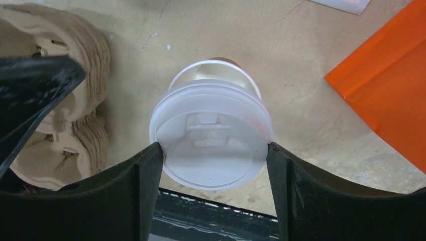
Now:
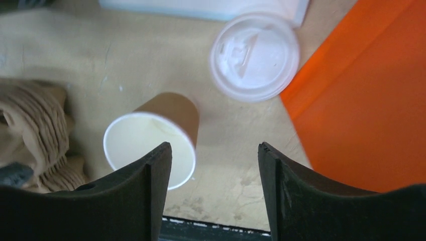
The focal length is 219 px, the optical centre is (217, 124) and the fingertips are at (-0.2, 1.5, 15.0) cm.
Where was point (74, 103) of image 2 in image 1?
[113, 55]
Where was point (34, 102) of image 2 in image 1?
[89, 39]
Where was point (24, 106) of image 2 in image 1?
[82, 40]
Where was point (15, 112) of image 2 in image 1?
[74, 43]
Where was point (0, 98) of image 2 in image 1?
[60, 25]
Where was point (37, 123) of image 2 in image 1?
[90, 61]
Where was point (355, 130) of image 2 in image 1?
out of view
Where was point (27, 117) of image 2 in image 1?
[84, 51]
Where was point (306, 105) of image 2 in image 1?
[362, 83]
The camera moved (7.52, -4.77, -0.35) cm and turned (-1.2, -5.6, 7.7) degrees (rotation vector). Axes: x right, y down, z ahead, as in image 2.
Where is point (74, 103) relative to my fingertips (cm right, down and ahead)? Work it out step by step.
Match in image 1: (113, 55)
Lens distortion: small
Without the rotation = (113, 55) rotated by (1.2, 5.6, -7.7) degrees = (129, 66)
Disparity in x = 129 − 74 = 55 px
Pixels from centre = 129 − 217 = -88 px
Depth = (focal length × move right − pixels from centre × move ahead) / disparity = (219 × 7.52 − (-88) × (-0.35)) / 55 = (1646.88 − 30.8) / 55 = 1616.08 / 55 = 29.4 cm
Right of the camera ≈ -19.3 cm
Down from the camera ≈ -2.9 cm
From the fingertips = (right, down, depth) − fingertips = (-19.3, -2.9, 29.4) − (-0.2, 1.5, 15.0) = (-19.1, -4.4, 14.4) cm
Between the fingers? no
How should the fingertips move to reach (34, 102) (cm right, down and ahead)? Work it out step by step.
Match in image 1: (89, 39)
Lens distortion: small
Without the rotation = (89, 39) rotated by (1.2, 5.6, -7.7) degrees = (106, 54)
Disparity in x = 106 − 34 = 72 px
Pixels from centre = 106 − 217 = -111 px
Depth = (focal length × move right − pixels from centre × move ahead) / disparity = (219 × 7.52 − (-111) × (-0.35)) / 72 = (1646.88 − 38.85) / 72 = 1608.03 / 72 = 22.3 cm
Right of the camera ≈ -18.9 cm
Down from the camera ≈ -2.3 cm
From the fingertips = (right, down, depth) − fingertips = (-18.9, -2.3, 22.3) − (-0.2, 1.5, 15.0) = (-18.7, -3.8, 7.3) cm
Between the fingers? no
